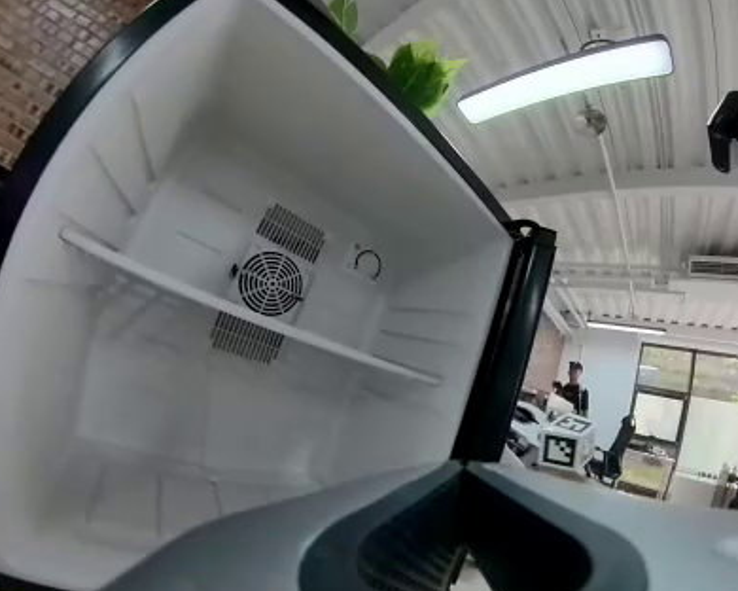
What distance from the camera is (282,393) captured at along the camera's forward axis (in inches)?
15.16

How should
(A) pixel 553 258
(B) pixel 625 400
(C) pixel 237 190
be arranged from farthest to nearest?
(B) pixel 625 400 → (C) pixel 237 190 → (A) pixel 553 258

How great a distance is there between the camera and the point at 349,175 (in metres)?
0.332

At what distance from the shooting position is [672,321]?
2587mm

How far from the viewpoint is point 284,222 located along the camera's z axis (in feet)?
1.268

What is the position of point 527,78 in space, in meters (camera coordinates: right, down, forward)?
(0.702, -1.120, 1.115)

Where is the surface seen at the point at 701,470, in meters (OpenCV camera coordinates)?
(4.140, 2.285, 1.665)

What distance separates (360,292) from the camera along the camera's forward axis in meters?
0.448

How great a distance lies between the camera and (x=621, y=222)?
1.802 meters

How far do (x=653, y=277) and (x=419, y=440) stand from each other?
354.2cm

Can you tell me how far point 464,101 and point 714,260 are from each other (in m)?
2.671

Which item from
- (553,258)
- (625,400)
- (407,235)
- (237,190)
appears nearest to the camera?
(553,258)

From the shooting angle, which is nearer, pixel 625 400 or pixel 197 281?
pixel 197 281

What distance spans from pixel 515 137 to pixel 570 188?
24.64 inches

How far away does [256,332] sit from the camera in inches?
14.57

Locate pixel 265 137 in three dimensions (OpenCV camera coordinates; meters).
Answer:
(-0.122, -0.176, 0.315)

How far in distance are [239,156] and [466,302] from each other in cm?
33.1

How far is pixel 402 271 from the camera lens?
1.501 feet

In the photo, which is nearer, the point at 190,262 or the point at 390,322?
the point at 190,262

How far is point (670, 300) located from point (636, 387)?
141.7 cm

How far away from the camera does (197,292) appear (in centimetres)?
19.5

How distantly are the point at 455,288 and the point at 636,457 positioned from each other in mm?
4646
